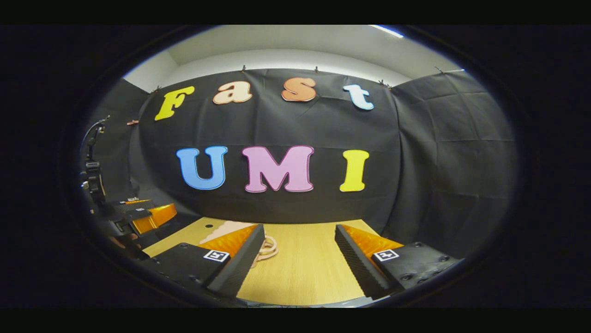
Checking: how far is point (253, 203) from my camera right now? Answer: Looks like 73.9 cm.
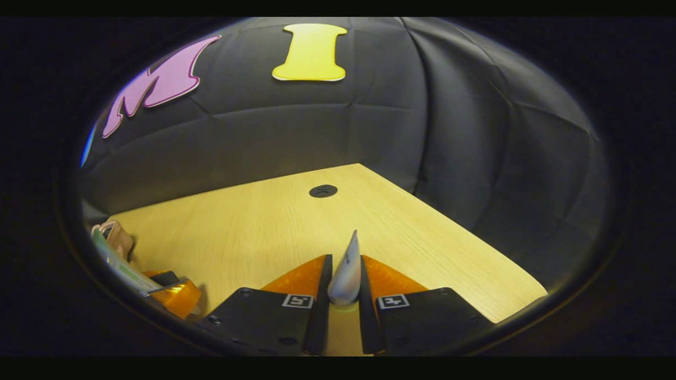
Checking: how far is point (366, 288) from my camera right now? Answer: Looks like 8.5 cm.
